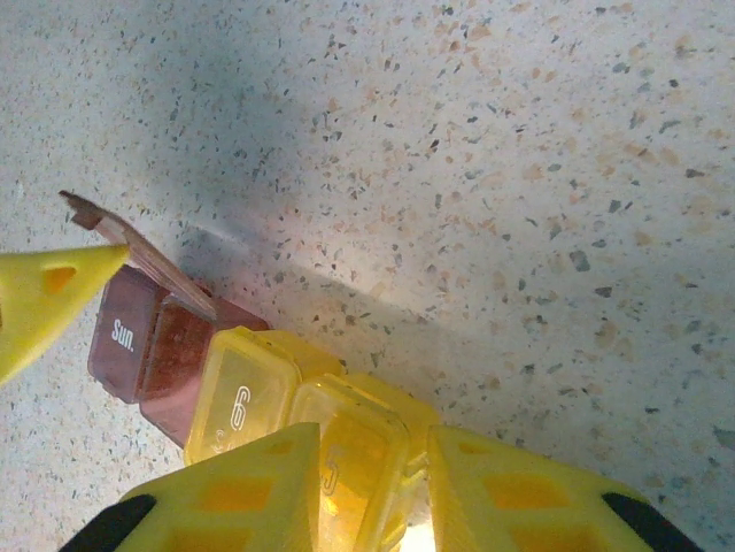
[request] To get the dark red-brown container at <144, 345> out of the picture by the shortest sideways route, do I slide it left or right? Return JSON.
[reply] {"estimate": "left"}
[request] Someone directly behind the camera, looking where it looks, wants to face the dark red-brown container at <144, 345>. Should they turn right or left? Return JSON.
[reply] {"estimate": "left"}
